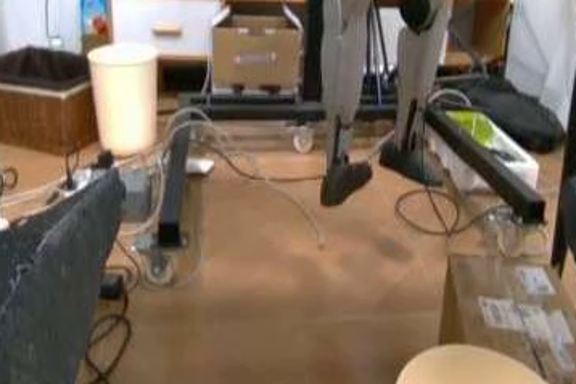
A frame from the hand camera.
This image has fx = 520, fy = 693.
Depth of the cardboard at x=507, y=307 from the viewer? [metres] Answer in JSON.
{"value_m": 0.896}
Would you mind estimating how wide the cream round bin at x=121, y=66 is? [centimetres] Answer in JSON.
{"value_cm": 20.9}
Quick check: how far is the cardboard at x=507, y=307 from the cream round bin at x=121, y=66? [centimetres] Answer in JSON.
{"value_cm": 135.9}
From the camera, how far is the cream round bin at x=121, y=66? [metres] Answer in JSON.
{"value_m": 1.764}
